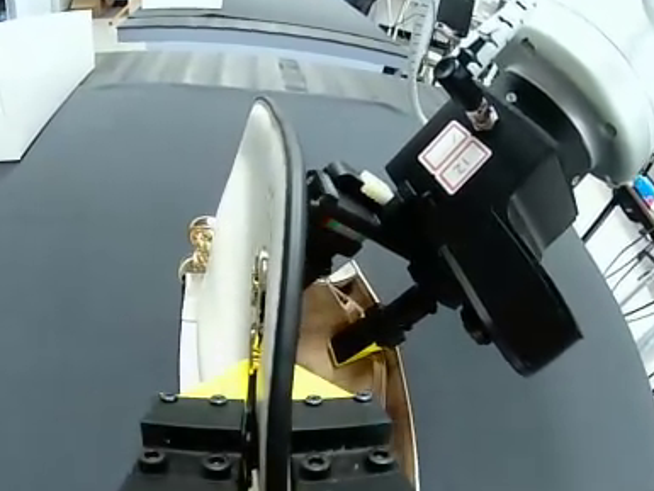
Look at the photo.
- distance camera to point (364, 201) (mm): 160
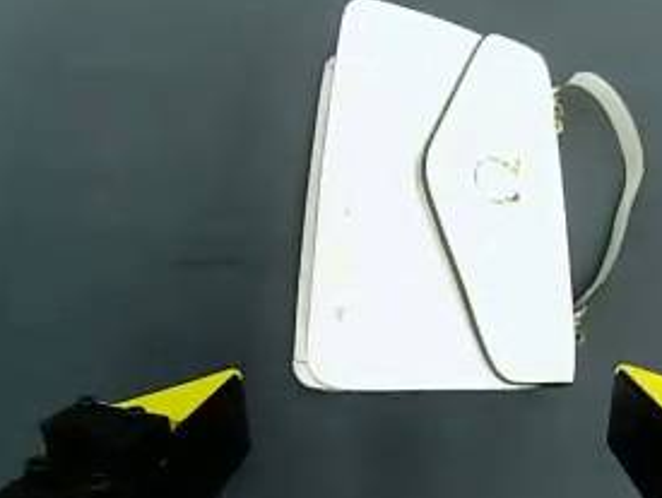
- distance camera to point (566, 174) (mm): 308
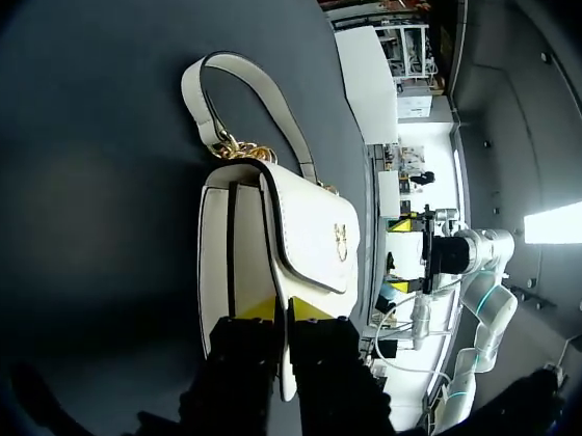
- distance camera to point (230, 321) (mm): 81
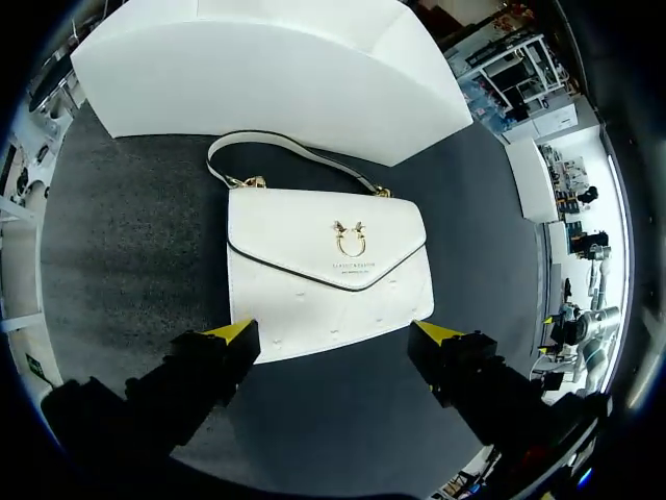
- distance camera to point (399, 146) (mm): 236
